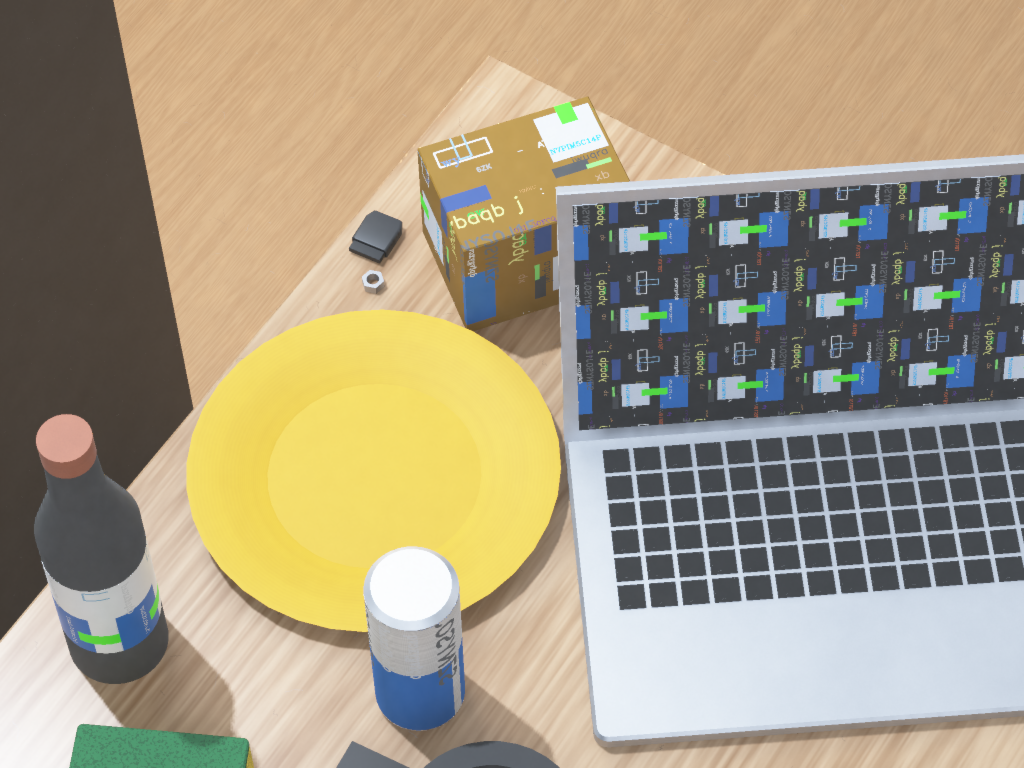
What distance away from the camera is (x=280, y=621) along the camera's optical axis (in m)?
1.765

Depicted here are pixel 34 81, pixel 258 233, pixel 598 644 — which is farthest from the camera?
pixel 258 233

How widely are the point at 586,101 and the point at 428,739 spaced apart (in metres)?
0.421

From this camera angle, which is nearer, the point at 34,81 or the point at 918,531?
the point at 918,531

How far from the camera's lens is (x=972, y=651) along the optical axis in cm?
173.5

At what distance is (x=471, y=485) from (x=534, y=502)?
4.4 cm

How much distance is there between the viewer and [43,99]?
224.5cm

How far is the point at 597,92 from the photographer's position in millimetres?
3079

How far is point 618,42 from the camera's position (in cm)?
311.4

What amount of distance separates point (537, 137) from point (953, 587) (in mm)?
380

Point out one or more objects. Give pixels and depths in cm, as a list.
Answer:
- laptop (796,447): 181.1 cm
- plug (376,236): 190.6 cm

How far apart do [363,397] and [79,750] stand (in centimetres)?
30.1

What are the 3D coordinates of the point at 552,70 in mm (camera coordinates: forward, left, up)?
(3095, -43, 330)

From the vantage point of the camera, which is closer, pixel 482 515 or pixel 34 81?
pixel 482 515

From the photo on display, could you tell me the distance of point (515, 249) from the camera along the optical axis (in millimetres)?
1816

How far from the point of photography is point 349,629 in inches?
68.71

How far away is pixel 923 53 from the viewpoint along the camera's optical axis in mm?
3101

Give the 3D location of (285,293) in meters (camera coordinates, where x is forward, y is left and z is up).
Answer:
(2.947, 0.227, 0.091)
